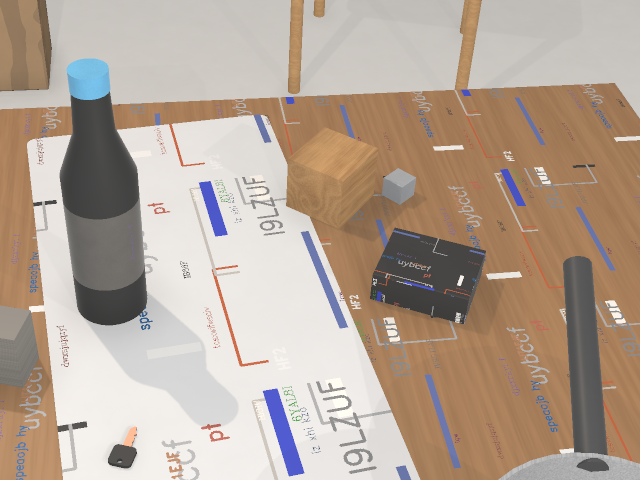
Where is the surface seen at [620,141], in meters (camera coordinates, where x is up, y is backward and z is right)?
(0.107, -1.138, 0.327)

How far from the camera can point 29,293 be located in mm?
909

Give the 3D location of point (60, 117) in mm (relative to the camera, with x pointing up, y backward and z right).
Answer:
(131, -1119, -278)

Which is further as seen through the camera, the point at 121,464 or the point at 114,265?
the point at 114,265

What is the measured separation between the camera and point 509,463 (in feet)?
2.602

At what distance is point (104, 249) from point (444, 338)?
11.59 inches

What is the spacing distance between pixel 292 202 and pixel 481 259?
0.647 feet

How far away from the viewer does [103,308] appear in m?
0.870

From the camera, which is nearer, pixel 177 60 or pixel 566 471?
pixel 566 471

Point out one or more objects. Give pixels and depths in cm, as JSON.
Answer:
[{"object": "bottle", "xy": [101, 204], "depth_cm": 80.0}, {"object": "box", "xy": [428, 275], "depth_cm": 90.7}]

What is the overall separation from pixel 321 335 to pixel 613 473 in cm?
28.6

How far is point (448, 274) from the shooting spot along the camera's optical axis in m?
0.909

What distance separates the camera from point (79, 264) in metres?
0.846

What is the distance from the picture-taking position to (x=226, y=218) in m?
1.000

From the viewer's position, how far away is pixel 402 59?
255.9cm

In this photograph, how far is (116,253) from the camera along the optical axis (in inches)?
32.88

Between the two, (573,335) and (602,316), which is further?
(602,316)

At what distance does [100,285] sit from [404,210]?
12.61 inches
